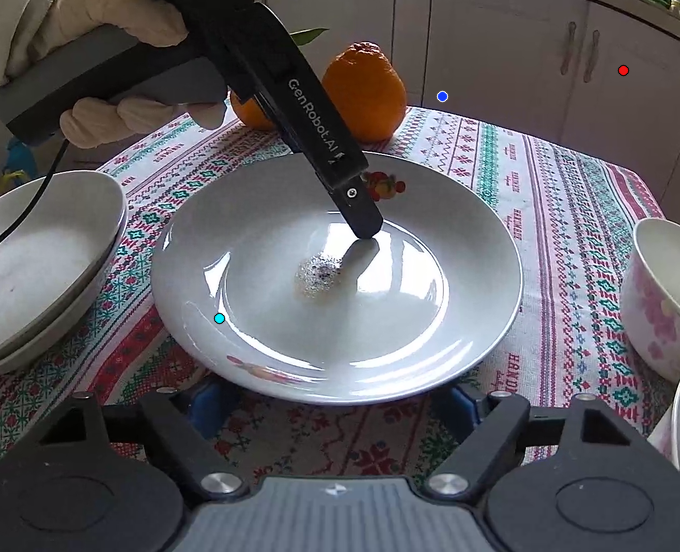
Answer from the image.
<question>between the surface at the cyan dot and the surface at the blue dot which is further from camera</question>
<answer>The surface at the blue dot.</answer>
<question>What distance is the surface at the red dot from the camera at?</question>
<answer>64.9 cm.</answer>
